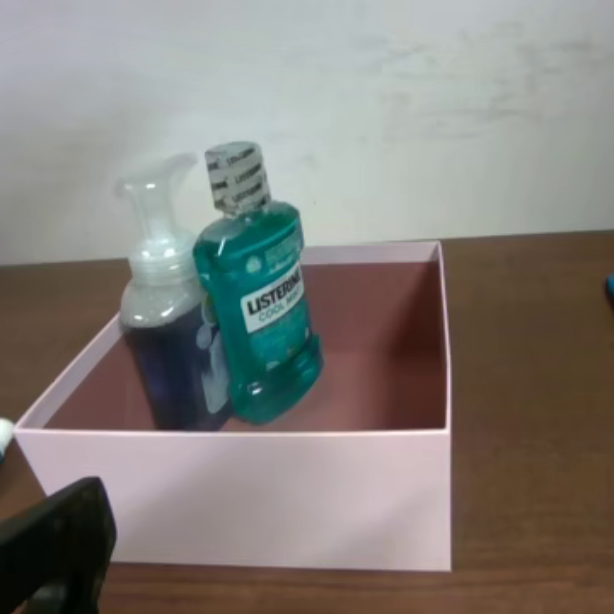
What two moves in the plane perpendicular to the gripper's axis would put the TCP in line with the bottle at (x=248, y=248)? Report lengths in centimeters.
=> 7 cm left, 3 cm down.
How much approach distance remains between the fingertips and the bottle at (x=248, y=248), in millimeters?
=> 226 mm.
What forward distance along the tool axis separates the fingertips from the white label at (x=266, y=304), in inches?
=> 9 in.
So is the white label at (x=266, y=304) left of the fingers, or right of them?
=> Left.
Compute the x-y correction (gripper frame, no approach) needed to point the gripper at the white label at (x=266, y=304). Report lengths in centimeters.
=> 7 cm left, 7 cm down.
